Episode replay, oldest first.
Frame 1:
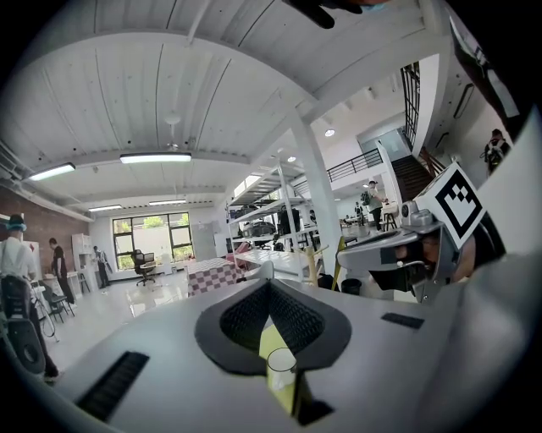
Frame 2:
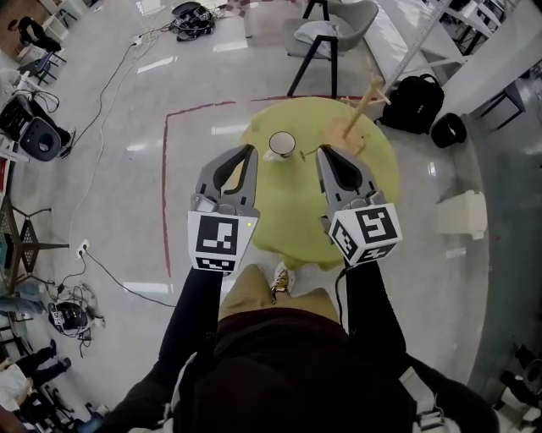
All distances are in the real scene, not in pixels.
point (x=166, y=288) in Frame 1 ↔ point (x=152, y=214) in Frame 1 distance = 9.8 ft
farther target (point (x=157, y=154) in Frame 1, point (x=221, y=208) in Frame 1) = point (x=221, y=208) in Frame 1
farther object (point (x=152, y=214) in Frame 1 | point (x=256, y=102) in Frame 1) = point (x=152, y=214) in Frame 1
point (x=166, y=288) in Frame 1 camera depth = 8.7 ft
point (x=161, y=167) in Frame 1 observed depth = 7.5 ft
